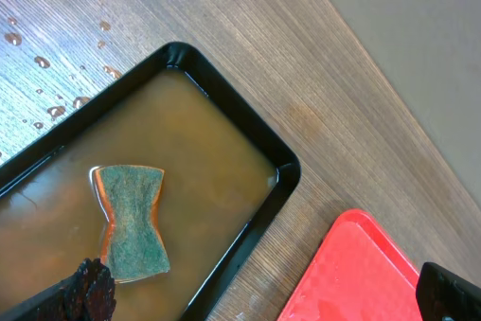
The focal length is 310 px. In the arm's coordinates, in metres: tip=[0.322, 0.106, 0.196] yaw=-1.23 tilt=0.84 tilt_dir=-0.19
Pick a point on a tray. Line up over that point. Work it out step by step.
Tray: at (176, 56)
Spot straight below the gripper: (152, 259)
Offset right in the picture ≈ 0.005 m
Offset up in the picture ≈ 0.191 m
Picture right, in the arm's axes = (cos(yaw), sin(yaw)) = (cos(-1.23), sin(-1.23)) = (0.334, -0.942)
Picture up, in the arm's axes = (-sin(yaw), cos(yaw)) = (0.942, 0.334)
Move = offset right × picture right + offset up × picture up = 0.005 × (0.334, -0.942) + 0.191 × (0.942, 0.334) = (0.182, 0.059) m
New position = tip + move = (0.322, 0.106) + (0.182, 0.059) = (0.504, 0.165) m
Distance to move = √(0.182² + 0.059²) = 0.191 m
Lined up to begin with (within 0.02 m)? 0.191 ≥ 0.02, so no
